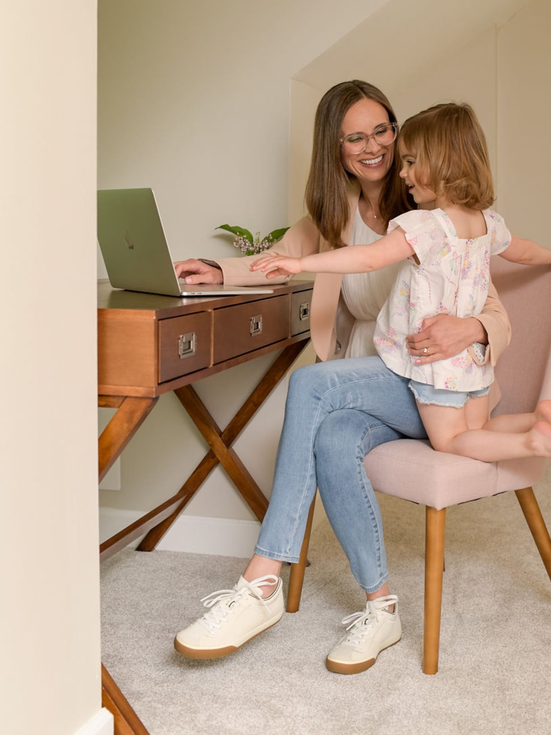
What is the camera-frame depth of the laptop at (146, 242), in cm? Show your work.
Opposite edges: (114, 190), (152, 294)
Real size across the view ≈ 25.1 cm
Size in the image = √((152 - 114)² + (294 - 190)²) = 111 px
Focal length ≈ 870 px
Distance = focal length · real size / size in the image = 870 · 25.1 / 111 = 196.7 cm
